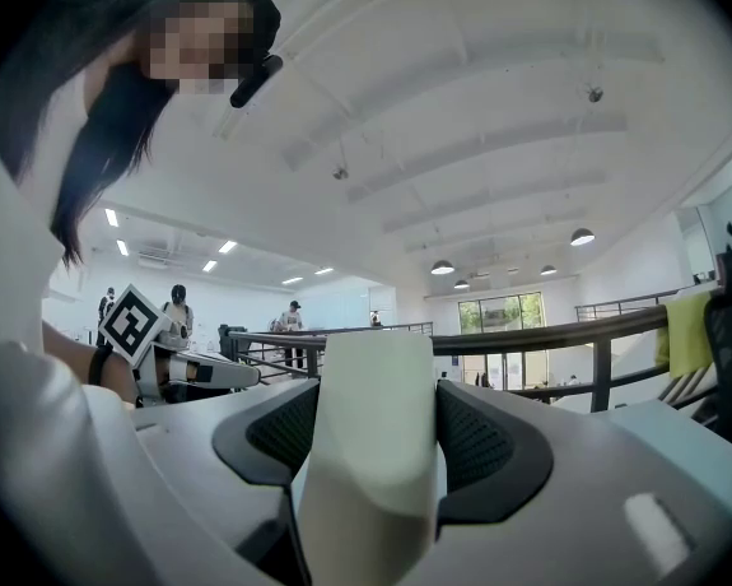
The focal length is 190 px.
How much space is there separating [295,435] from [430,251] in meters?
5.522

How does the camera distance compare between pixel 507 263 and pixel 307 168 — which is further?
pixel 507 263

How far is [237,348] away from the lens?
1973 mm

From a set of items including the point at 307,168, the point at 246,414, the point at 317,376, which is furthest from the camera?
the point at 307,168

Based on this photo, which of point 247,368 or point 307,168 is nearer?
point 247,368

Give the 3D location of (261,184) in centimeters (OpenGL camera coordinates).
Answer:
(-152.1, 153.8, -236.3)

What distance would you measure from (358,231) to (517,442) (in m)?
4.266

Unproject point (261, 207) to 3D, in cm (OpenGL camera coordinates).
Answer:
(-149.5, 119.9, -242.2)

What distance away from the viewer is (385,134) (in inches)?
87.27

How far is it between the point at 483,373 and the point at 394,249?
5024mm

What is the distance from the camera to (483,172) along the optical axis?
105.25 inches

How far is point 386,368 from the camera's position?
93mm

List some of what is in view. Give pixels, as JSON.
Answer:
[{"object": "glasses case", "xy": [366, 460]}]

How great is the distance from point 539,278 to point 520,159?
3.722 meters

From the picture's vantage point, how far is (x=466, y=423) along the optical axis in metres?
0.069

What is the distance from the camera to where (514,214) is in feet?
11.080

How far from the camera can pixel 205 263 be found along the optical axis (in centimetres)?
461.0

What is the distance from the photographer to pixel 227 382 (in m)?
0.188
